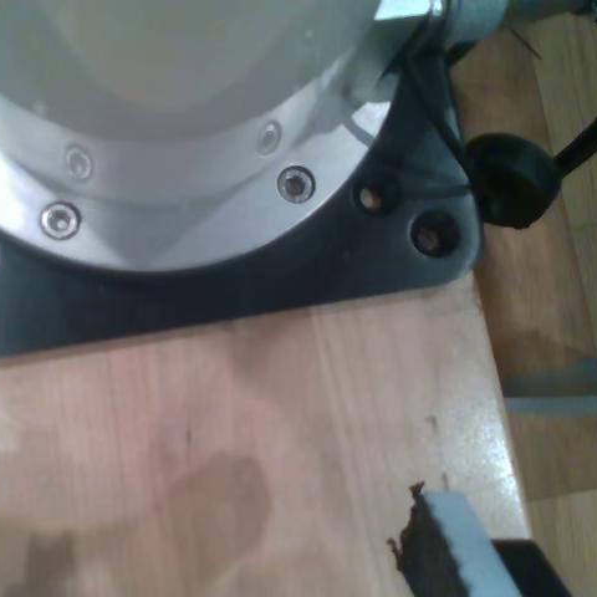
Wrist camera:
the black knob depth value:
191 mm.
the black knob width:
23 mm.
